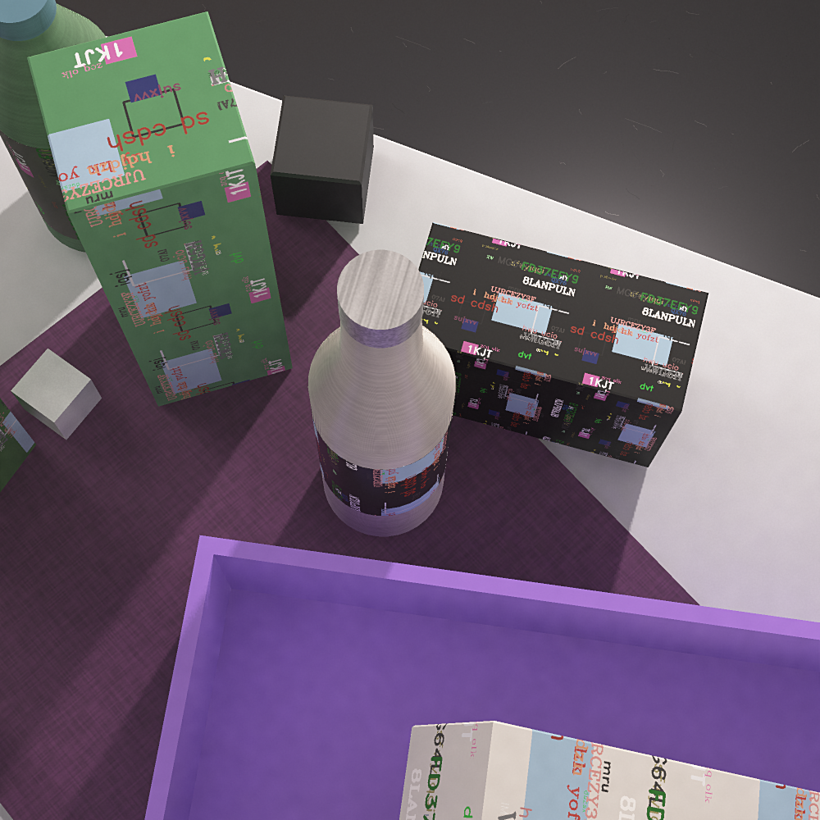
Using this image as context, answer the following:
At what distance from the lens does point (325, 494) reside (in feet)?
2.303

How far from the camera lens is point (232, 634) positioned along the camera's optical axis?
26.61 inches

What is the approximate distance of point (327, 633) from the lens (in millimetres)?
677

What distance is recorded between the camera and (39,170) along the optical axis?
663 mm

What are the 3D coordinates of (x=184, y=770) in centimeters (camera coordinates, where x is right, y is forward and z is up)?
(-9.8, 61.8, -15.7)

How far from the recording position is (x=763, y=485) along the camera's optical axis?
2.325 feet

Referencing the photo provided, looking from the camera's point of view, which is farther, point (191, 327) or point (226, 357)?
point (226, 357)

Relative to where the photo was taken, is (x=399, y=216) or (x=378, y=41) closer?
(x=399, y=216)

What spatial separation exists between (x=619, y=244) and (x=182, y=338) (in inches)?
9.65

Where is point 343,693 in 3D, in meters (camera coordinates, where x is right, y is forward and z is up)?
(-0.031, 0.668, -0.133)

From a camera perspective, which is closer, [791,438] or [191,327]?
[191,327]

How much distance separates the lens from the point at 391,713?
26.17 inches

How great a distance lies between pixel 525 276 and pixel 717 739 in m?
0.234

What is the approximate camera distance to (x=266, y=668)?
2.201 ft

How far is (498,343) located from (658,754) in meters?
0.207

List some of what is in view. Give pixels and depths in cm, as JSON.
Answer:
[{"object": "cube", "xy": [56, 394], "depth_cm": 68.8}, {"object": "bottle", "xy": [382, 399], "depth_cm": 53.9}]

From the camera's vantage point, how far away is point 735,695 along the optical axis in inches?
26.36

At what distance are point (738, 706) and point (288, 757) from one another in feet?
0.698
